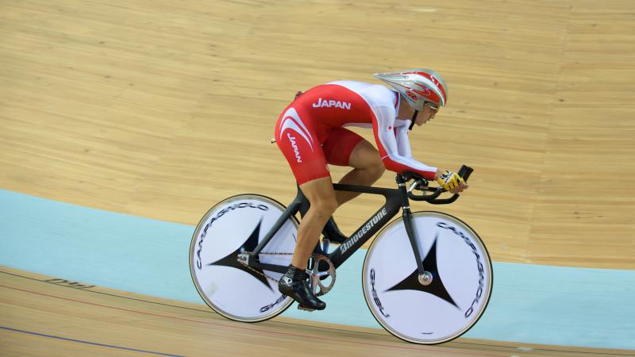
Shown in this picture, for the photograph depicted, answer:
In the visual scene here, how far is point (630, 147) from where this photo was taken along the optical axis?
9977 millimetres

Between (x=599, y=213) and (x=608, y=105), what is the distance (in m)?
1.81

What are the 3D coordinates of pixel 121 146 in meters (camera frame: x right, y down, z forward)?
(-1.23, -0.20, 10.66)

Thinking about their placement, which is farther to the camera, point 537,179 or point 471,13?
point 471,13

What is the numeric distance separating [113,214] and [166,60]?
2974mm

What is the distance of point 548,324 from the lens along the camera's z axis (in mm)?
7320

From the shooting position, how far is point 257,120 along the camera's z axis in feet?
35.9

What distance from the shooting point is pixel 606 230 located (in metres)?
8.74

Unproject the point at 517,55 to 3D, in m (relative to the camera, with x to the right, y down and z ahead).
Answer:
(1.37, -0.85, 11.68)

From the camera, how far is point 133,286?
26.6 ft

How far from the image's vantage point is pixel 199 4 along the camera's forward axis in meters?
13.5

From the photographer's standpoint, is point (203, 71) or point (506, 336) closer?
point (506, 336)

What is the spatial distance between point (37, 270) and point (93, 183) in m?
1.79

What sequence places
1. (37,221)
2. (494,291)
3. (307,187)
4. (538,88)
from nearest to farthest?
(307,187) < (494,291) < (37,221) < (538,88)

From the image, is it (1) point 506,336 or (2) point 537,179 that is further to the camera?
(2) point 537,179

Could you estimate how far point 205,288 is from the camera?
7176 millimetres

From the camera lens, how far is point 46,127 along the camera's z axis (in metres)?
11.1

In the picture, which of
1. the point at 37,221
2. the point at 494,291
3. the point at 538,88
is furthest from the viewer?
the point at 538,88

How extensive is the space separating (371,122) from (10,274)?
2400 millimetres

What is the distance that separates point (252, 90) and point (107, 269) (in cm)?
335

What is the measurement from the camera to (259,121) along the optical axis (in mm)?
10898

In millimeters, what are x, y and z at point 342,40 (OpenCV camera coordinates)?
(181, -997, 12320)

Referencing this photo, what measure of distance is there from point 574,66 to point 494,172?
1895 millimetres
